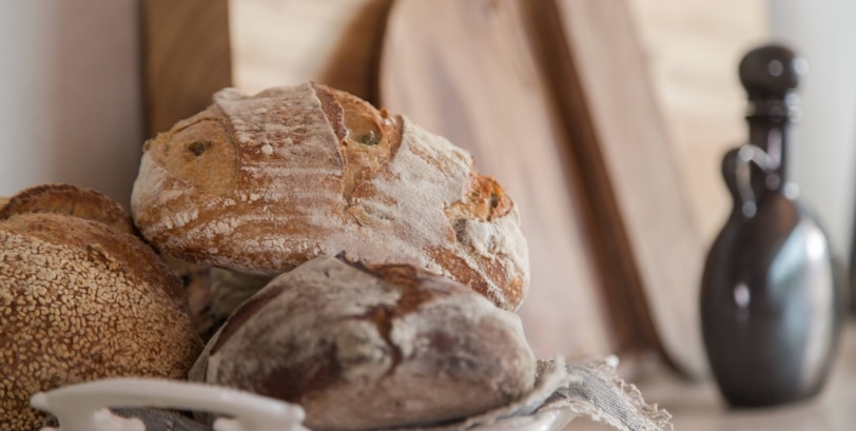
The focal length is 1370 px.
**does the bottle neck exceed 50 in in distance from the camera
Return a boolean.**
false

**Tell me the distance from the viewpoint to the dark ceramic bottle. Give it in inches.**
about 38.5 in

**how much farther is the bottle handle at (746, 175) compared to the spot at pixel (144, 269)
Give it in inches.**
about 14.1 in

**which is deeper the spot at pixel (309, 290) or the spot at pixel (451, 118)**
the spot at pixel (451, 118)

**How far off is the seeded bread roll at (325, 192) from the bottle handle at (746, 175)? Give it in inches.**
about 18.3 in

**Depth reading at the seeded bread roll at (325, 192)? Give it in inches.**
about 26.0 in

